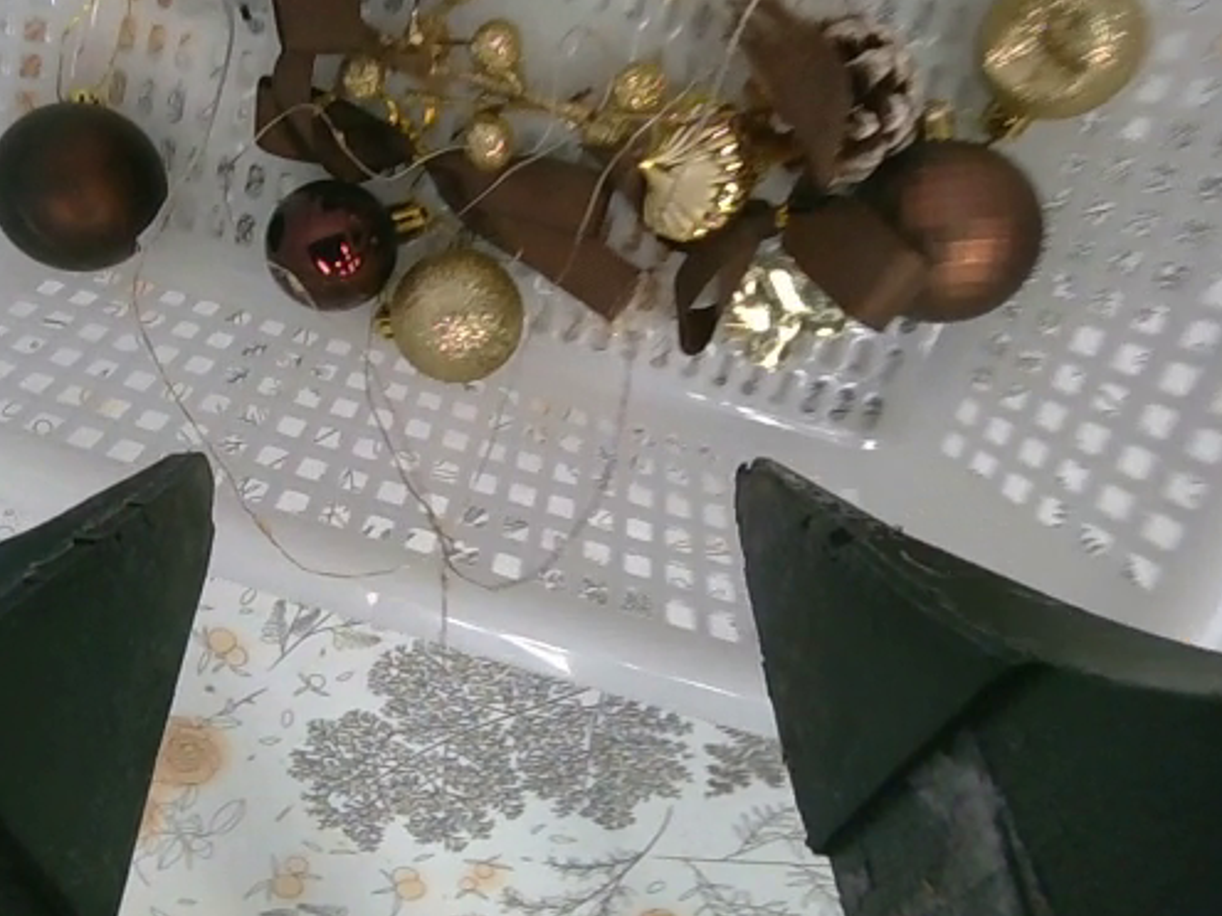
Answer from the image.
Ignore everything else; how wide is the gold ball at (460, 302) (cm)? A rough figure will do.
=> 4
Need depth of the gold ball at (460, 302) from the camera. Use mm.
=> 262
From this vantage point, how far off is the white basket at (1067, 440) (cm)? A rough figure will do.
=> 26
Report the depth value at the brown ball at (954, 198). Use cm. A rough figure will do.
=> 24
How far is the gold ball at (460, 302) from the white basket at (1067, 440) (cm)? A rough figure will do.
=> 17
